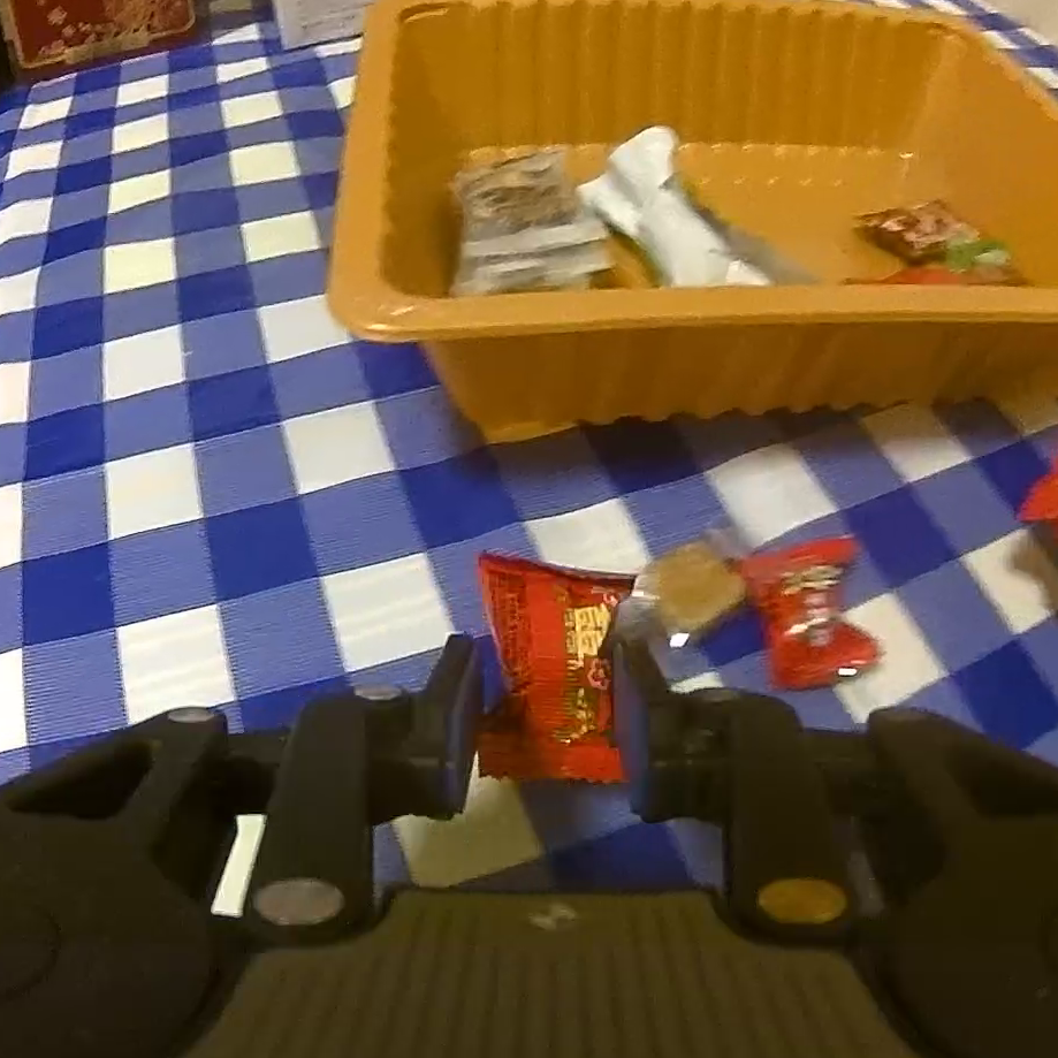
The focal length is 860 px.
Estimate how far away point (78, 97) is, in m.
0.379
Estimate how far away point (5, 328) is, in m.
0.260
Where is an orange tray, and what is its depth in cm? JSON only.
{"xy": [814, 116], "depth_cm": 35.3}
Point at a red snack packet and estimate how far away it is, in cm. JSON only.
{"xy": [552, 724], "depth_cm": 14.7}
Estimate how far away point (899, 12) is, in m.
0.332
